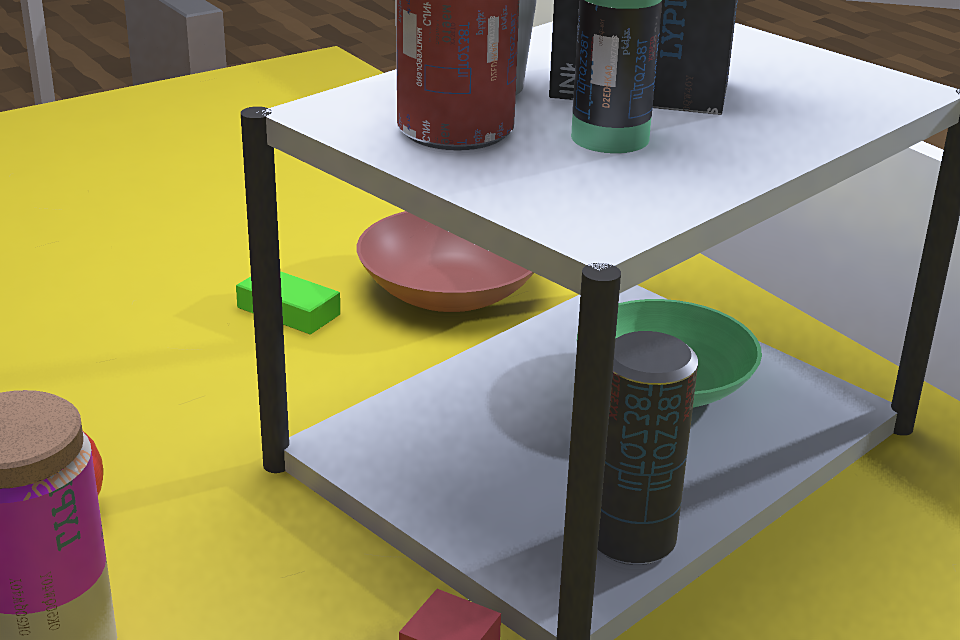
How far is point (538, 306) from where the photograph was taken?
1128mm

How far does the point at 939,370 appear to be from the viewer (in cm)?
114.8

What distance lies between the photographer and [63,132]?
4.631ft

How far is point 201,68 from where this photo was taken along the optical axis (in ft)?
9.153

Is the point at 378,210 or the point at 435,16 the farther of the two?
the point at 378,210

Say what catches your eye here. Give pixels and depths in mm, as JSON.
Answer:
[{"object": "block", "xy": [298, 302], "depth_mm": 1079}]

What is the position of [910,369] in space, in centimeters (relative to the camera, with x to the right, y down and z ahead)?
(29.3, 3.4, 95.6)

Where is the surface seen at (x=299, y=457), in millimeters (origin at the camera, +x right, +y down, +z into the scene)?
(-117, 89, 913)

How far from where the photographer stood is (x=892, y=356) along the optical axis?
118.6cm

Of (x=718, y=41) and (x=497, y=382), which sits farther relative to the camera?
(x=497, y=382)

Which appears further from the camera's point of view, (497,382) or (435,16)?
(497,382)

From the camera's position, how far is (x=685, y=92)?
32.28 inches

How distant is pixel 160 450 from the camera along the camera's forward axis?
945 mm

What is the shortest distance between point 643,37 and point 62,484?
0.375 m

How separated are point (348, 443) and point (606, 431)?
0.282 m

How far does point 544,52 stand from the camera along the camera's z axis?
91.0cm

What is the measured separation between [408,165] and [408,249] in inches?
16.87

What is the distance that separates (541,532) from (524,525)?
0.012 metres
